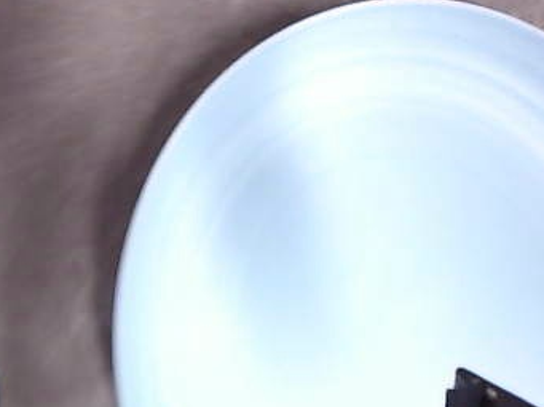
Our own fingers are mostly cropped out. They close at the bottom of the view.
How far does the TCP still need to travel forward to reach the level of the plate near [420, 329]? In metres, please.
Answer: 0.103 metres
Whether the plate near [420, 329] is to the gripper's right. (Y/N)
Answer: Y
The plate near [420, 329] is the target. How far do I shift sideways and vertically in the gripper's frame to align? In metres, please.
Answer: right: 0.065 metres; down: 0.038 metres
